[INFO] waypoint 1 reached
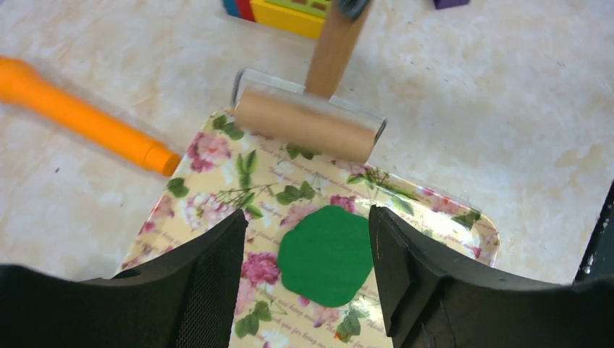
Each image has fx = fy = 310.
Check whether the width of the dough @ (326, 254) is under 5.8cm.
nope
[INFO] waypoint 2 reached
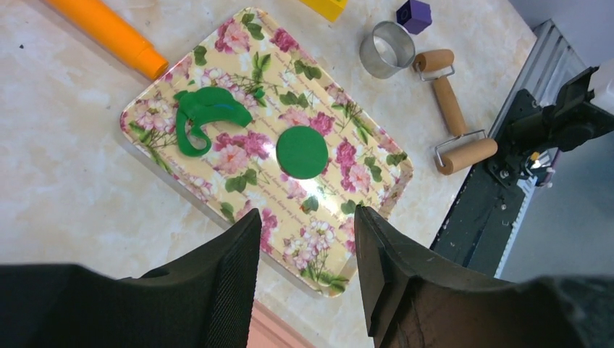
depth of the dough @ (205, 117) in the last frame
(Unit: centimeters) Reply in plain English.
32.3cm, roughly.
